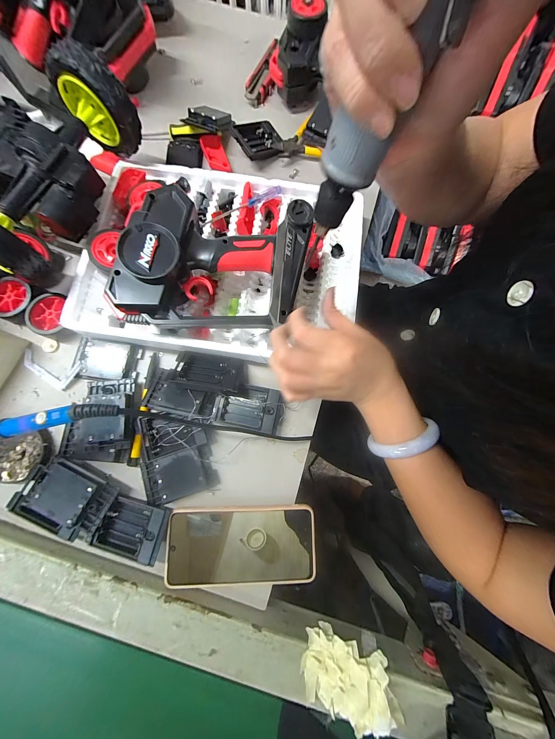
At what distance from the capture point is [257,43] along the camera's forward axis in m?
0.44

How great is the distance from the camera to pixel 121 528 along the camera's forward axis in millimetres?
271

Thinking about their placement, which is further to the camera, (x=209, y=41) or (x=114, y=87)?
(x=209, y=41)

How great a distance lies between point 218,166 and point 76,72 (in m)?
0.17

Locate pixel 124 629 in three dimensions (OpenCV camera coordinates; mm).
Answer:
(-152, 259, 241)

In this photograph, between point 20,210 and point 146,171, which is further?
point 146,171

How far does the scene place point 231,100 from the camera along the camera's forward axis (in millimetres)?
401

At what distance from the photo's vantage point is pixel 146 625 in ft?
0.80

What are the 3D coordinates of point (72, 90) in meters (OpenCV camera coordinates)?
(-0.239, -0.327, 0.283)

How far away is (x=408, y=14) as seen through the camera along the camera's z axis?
85mm

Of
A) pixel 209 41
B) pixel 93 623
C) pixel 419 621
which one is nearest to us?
pixel 93 623

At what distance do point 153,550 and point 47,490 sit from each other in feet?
0.42

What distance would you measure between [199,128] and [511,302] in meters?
0.48

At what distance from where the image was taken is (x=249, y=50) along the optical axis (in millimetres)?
438

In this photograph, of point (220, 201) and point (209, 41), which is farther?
point (209, 41)

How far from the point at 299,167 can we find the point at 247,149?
85 mm

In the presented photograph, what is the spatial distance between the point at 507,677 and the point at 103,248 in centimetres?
69.8

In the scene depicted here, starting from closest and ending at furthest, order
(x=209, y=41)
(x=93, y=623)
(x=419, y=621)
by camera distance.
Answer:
(x=93, y=623), (x=419, y=621), (x=209, y=41)

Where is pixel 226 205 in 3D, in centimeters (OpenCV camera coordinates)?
(-7.3, -23.7, 35.0)

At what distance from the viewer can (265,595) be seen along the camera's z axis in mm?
269

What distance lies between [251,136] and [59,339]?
0.42m

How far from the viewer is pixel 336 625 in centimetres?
26.8

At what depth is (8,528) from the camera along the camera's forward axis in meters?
0.26
